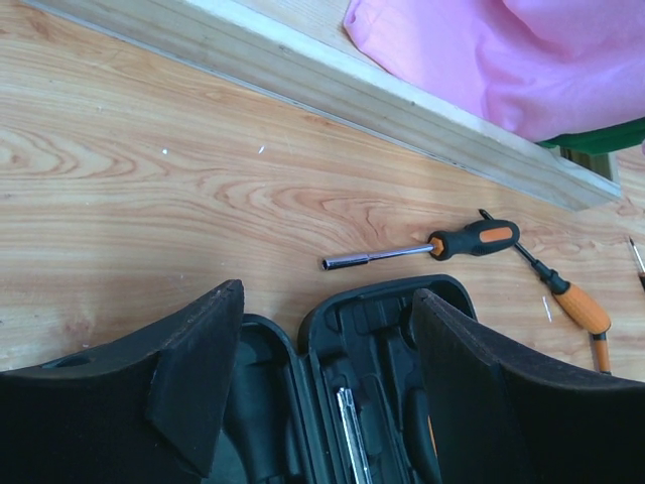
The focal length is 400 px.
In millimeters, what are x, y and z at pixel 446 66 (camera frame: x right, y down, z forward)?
(118, -179, 390)

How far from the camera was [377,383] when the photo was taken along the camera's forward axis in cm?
26.0

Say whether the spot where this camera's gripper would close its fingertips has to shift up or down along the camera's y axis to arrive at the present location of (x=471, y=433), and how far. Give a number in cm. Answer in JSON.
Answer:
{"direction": "down", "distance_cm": 2.3}

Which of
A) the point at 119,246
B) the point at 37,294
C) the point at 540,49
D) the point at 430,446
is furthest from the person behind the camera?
the point at 540,49

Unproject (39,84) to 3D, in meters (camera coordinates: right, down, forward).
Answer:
(-0.160, -0.090, 0.216)

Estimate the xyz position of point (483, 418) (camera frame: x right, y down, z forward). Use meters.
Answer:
(0.031, 0.035, 0.079)

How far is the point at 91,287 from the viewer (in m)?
0.21

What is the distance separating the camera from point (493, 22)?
0.41m

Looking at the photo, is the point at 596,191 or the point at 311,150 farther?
the point at 596,191

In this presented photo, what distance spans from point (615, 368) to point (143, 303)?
1.588 feet

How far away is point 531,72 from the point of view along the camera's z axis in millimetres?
367

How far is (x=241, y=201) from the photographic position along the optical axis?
0.26 metres

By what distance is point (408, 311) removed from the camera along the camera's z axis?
0.29m

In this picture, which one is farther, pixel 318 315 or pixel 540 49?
pixel 540 49

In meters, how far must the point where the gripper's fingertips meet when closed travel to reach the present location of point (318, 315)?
0.09

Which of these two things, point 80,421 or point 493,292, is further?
point 493,292

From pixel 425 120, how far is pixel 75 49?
23.8cm

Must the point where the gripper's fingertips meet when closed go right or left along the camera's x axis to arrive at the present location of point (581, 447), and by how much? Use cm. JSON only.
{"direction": "right", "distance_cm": 3.6}

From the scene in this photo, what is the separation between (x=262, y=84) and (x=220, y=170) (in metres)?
0.07

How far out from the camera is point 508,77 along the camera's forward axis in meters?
0.38

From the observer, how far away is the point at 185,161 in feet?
0.81

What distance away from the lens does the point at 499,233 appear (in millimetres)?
337

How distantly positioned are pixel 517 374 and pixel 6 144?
25.3cm

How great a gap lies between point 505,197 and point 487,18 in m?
0.19

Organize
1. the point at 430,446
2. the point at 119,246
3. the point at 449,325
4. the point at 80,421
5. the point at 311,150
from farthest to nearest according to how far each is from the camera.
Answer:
the point at 311,150 → the point at 430,446 → the point at 119,246 → the point at 449,325 → the point at 80,421

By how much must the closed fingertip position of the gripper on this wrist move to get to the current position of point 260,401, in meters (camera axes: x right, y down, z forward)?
(-0.037, 0.069, 0.070)

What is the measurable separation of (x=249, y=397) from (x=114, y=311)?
0.285 feet
